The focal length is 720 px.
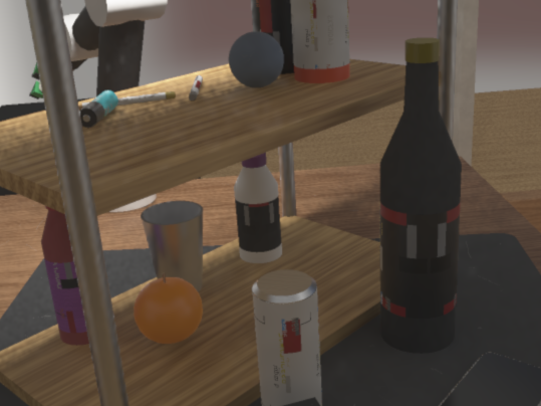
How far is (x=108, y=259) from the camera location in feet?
3.140

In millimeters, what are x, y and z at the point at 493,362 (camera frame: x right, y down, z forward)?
(211, 151, 679)

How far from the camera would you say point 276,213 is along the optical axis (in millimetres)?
874

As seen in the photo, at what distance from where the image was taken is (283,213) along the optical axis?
1015 millimetres

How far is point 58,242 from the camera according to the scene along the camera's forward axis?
0.697 meters

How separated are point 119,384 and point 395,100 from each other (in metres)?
0.384

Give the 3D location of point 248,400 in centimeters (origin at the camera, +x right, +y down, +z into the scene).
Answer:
(-2.0, 18.0, 65.5)

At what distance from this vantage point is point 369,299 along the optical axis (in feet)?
2.578

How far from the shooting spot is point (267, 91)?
2.393 ft

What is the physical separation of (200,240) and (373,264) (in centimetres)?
21.3

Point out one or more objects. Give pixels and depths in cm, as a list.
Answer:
- bottle (257, 212): 85.9 cm
- battery (98, 109): 64.9 cm
- can (287, 340): 57.8 cm

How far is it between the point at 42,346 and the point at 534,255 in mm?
591

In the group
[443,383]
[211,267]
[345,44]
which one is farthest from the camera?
[211,267]

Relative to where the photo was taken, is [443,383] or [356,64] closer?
[443,383]

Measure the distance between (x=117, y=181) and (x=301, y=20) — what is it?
315mm

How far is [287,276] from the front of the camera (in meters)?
0.597

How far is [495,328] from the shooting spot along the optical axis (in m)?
0.747
